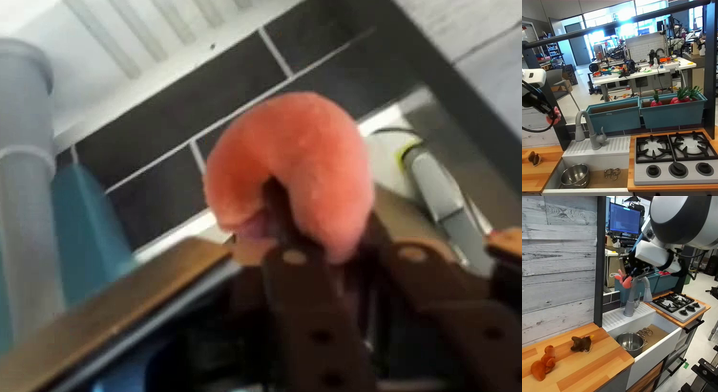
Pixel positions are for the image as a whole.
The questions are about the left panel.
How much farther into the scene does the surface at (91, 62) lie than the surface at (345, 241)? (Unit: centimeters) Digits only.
22.8
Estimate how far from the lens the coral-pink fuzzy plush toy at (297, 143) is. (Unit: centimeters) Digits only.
14.8
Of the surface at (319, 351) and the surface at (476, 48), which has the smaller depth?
surface at (319, 351)
